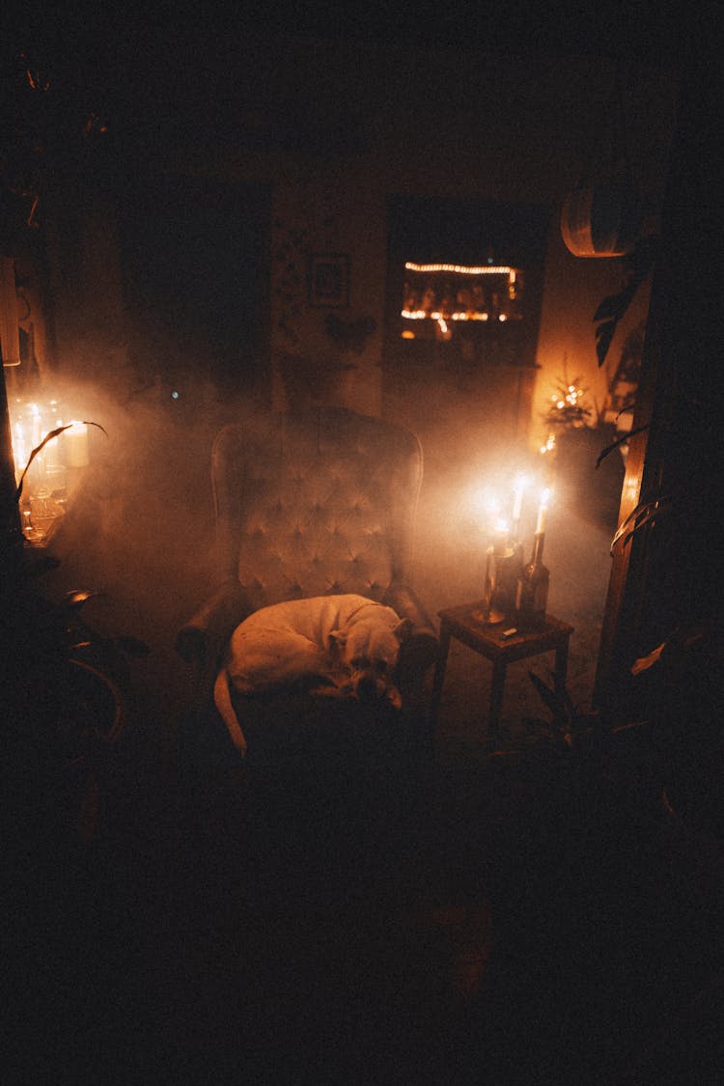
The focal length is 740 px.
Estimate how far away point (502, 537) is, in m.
2.596
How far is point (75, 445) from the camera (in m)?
2.871
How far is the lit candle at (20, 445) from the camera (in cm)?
231.8
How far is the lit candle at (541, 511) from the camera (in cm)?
266.4
